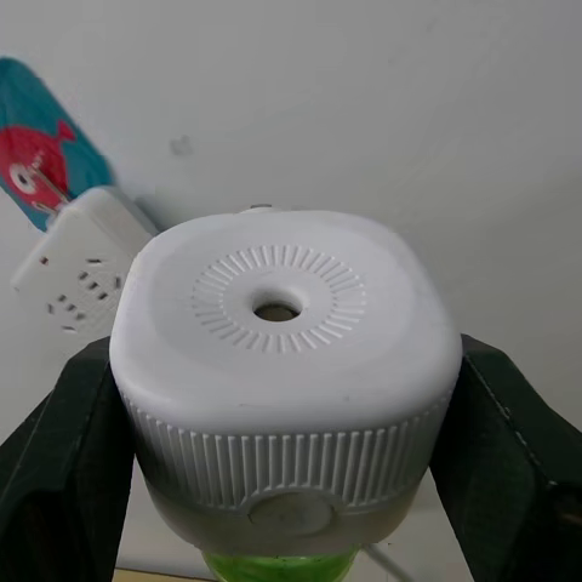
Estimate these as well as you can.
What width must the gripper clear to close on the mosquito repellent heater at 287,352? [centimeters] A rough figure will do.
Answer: 5 cm
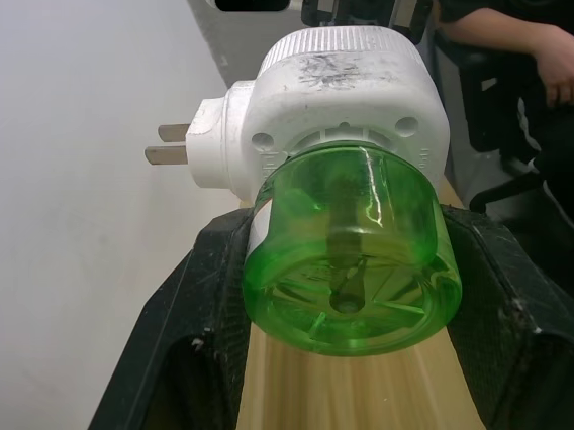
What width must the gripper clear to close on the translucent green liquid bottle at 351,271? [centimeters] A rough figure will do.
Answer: 4 cm
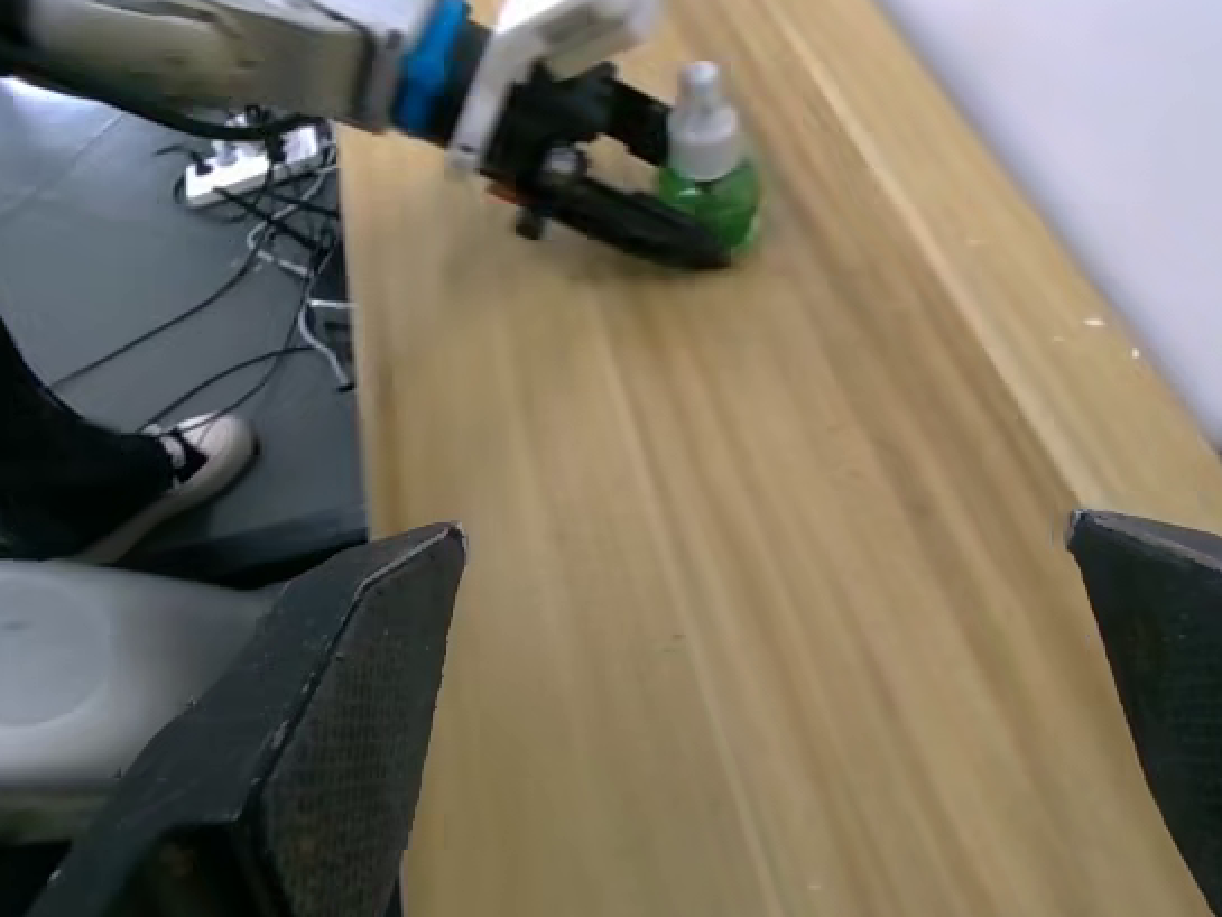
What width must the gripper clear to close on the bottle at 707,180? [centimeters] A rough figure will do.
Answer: 3 cm
